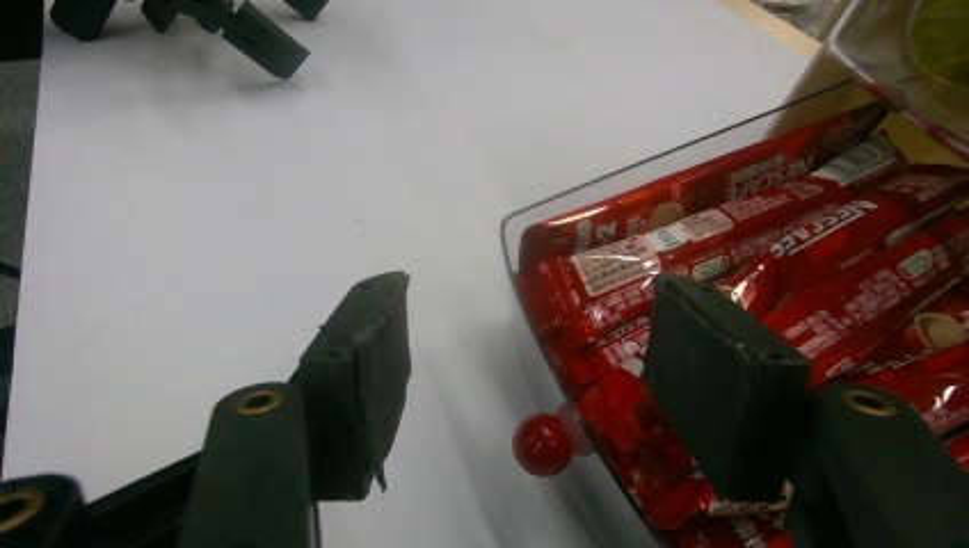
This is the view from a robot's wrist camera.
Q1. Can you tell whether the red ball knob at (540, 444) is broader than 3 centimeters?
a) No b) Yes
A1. a

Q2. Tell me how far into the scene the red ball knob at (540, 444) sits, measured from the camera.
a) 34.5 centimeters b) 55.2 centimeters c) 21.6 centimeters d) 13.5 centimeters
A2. d

